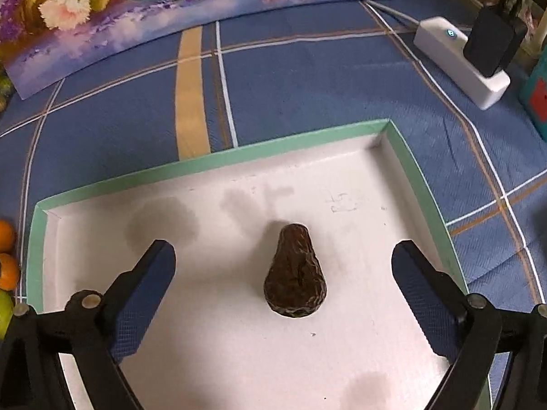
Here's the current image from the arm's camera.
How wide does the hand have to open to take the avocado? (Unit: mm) Somewhere near 30 millimetres.
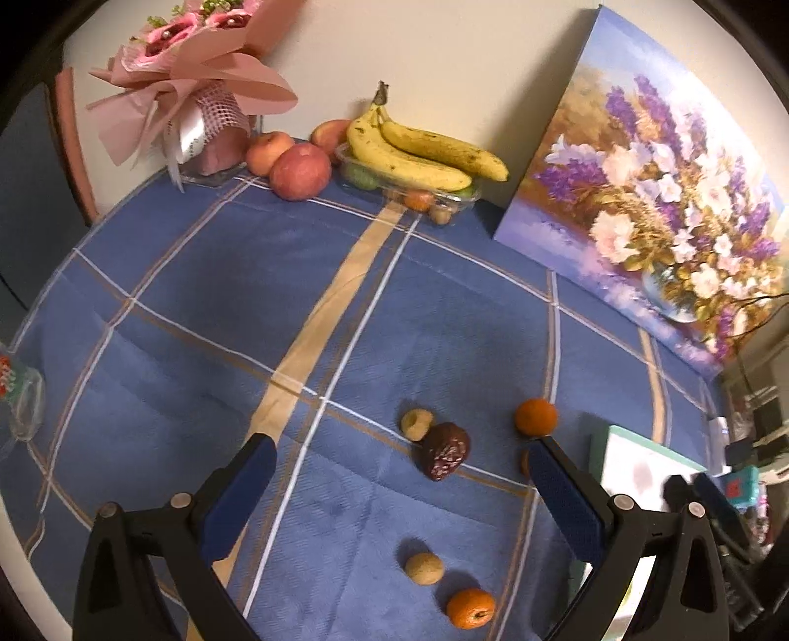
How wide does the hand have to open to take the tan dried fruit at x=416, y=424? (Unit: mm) Somewhere near 22 millimetres.
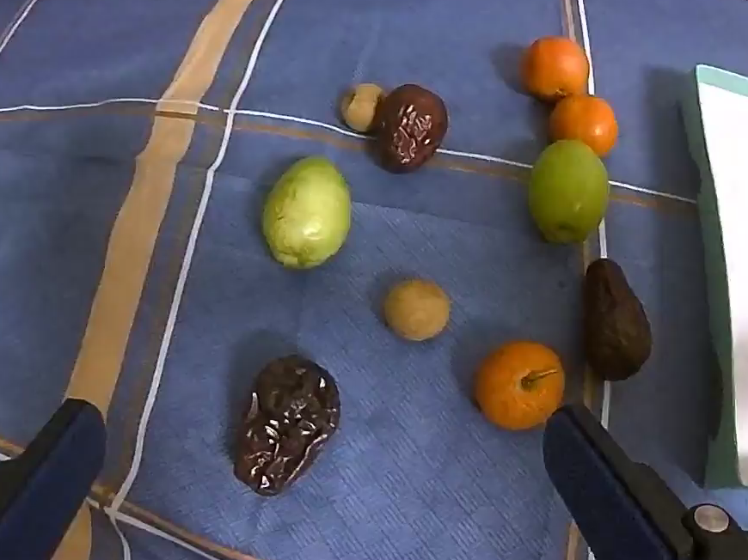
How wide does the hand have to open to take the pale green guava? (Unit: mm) Somewhere near 39 millimetres.
